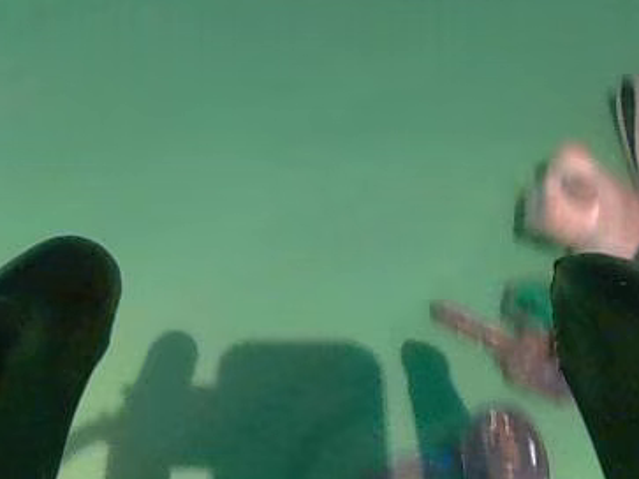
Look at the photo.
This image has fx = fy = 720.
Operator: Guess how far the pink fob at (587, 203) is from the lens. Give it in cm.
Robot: Somewhere near 23.1 centimetres.
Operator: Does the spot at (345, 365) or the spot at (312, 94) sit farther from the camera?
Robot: The spot at (312, 94).
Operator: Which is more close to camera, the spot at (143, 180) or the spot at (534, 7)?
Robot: Pretty sure it's the spot at (143, 180).
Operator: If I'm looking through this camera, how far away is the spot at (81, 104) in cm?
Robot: Roughly 26.3 centimetres.
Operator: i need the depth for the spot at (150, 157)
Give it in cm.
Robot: The depth is 25.2 centimetres.
